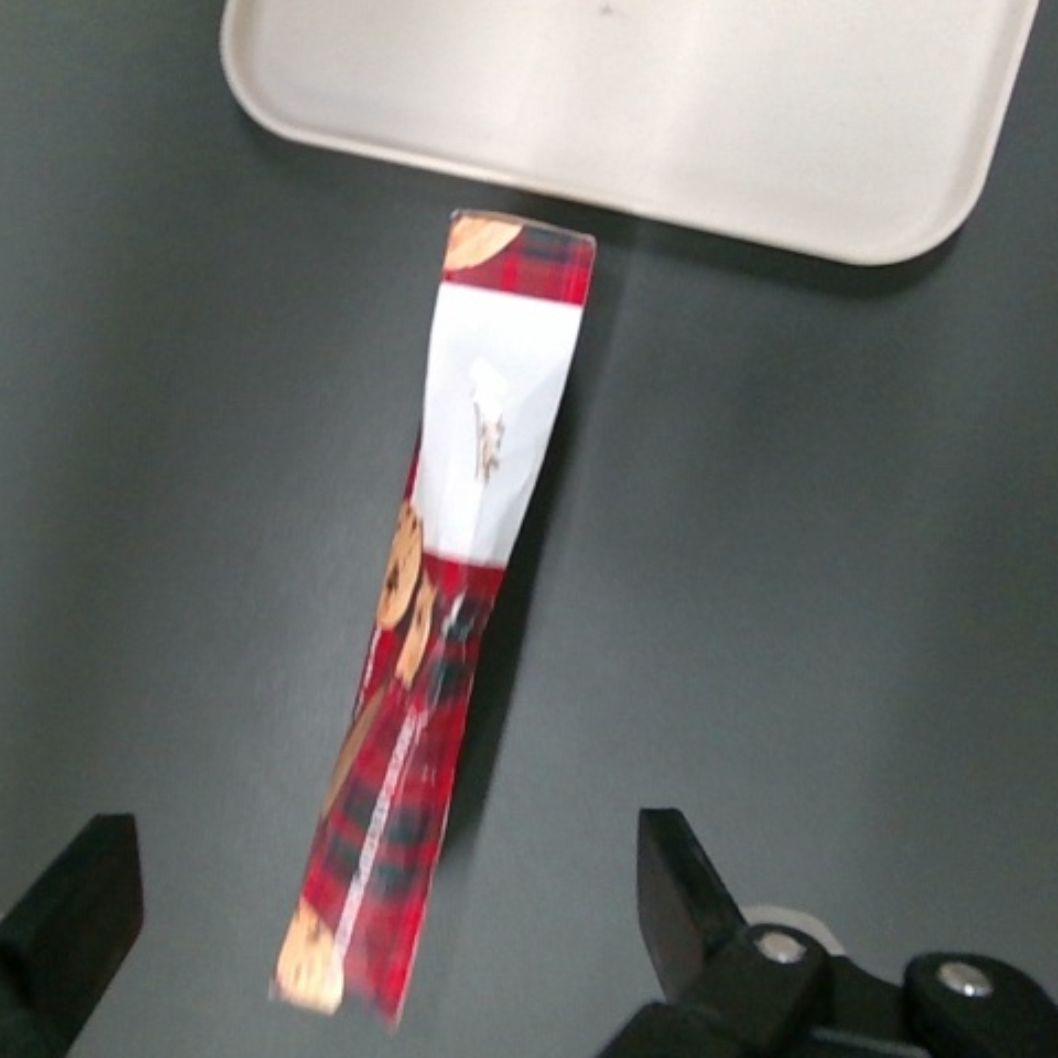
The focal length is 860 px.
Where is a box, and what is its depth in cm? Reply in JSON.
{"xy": [450, 596], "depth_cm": 22.5}
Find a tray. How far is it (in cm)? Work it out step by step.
Position in the image: (660, 111)
Opposite edges: (274, 133), (999, 133)
Span in the image = 999 − 274 = 725 px
Actual span ≈ 24.6 cm
Distance from the camera = focal length × actual span / span in the image = 860 × 24.6 / 725 = 29.2 cm
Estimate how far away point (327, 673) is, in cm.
32.4
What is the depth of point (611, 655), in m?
0.31
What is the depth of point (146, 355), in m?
0.32
